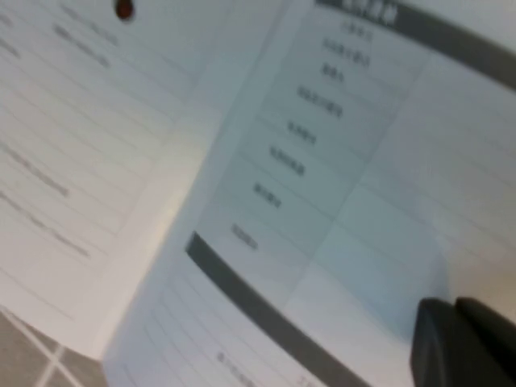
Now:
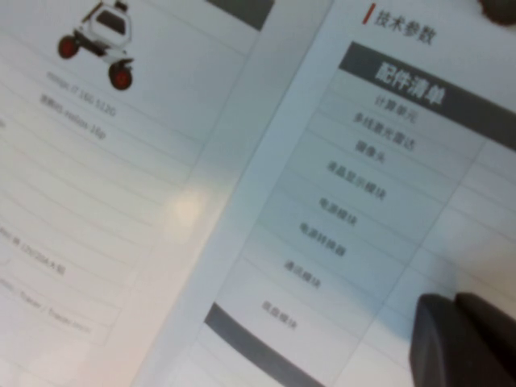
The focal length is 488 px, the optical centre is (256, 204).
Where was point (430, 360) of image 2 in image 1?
on the gripper
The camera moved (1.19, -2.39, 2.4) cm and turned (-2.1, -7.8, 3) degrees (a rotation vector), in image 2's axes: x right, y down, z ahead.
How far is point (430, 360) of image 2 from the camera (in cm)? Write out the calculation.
In image 1: it moves with the camera, so can't triangulate
Depth: about 10.3 cm
